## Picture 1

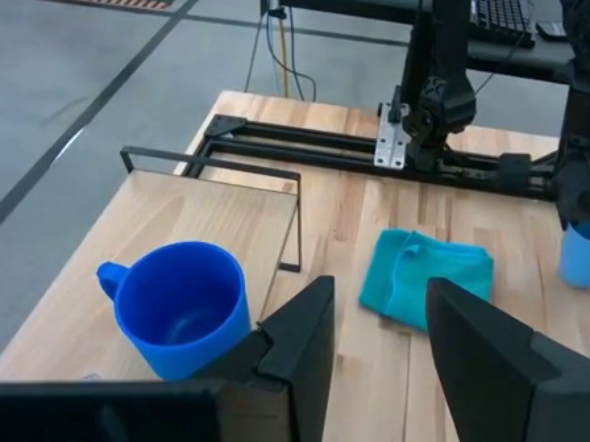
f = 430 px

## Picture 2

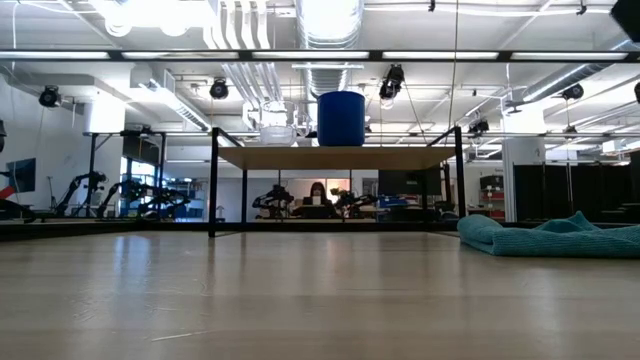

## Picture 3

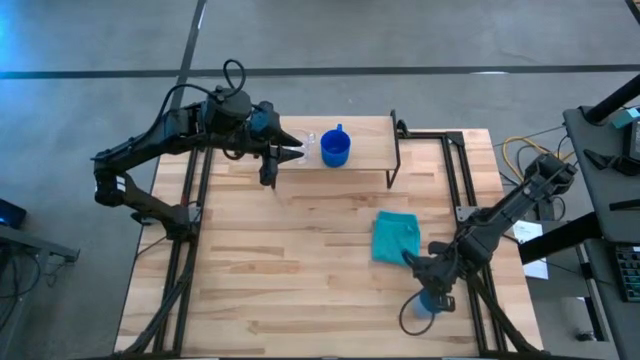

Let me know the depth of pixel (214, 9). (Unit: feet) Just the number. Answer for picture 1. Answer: 10.2
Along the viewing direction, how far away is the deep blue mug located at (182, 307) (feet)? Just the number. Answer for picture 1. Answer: 1.2
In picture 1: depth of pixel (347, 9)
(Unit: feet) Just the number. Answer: 2.8
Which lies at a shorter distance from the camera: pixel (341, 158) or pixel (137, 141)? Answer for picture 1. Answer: pixel (341, 158)
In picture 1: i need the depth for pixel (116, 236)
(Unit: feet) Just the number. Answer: 1.5
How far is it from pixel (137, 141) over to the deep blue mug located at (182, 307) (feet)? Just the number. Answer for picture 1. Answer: 6.4
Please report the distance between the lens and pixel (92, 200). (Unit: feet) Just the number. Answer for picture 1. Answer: 6.1
